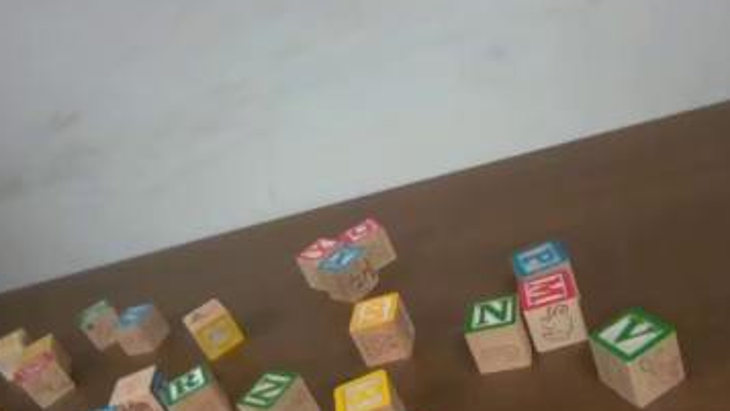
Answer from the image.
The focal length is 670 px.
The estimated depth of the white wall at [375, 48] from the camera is 604 mm.
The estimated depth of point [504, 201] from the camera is 551 mm.
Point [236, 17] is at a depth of 624 mm.
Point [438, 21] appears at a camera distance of 579 mm.
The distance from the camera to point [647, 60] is 551 mm.
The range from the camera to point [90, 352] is 606 mm.
